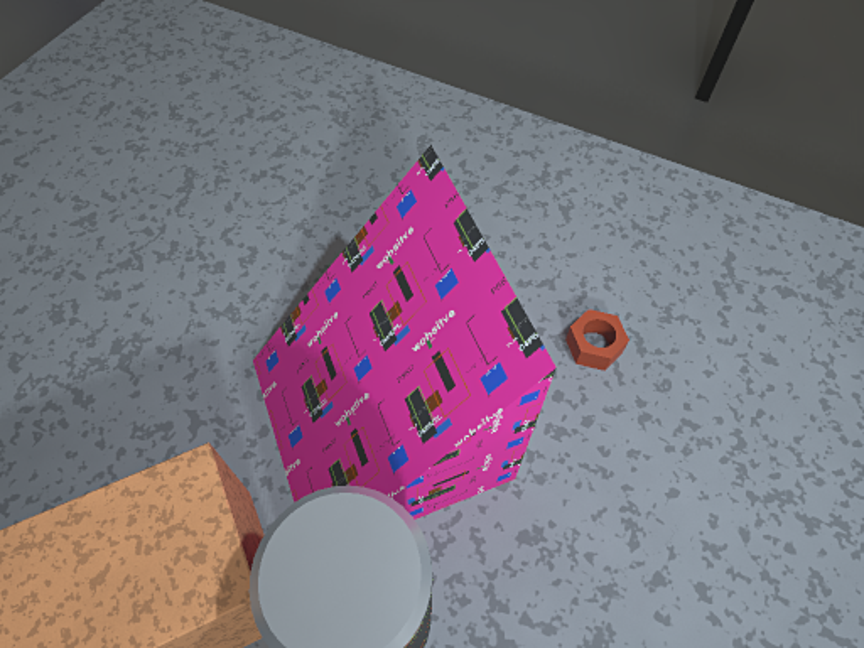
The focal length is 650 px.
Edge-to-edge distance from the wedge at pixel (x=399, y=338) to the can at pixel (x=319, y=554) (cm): 0.4 centimeters
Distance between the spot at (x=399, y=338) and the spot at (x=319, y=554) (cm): 11.6 centimeters
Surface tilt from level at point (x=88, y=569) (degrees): 0 degrees
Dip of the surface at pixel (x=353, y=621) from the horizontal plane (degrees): 0 degrees
